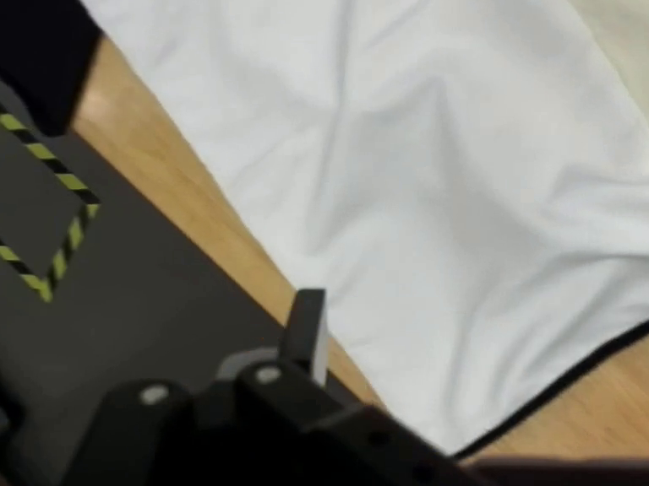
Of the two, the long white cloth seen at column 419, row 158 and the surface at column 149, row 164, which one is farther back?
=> the surface at column 149, row 164
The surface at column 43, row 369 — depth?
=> 208.4 cm
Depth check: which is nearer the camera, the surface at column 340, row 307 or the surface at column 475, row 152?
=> the surface at column 475, row 152
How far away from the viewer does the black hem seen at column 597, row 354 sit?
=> 40.2 cm
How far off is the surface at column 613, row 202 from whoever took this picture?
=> 36.8 cm
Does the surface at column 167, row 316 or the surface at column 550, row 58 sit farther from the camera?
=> the surface at column 167, row 316
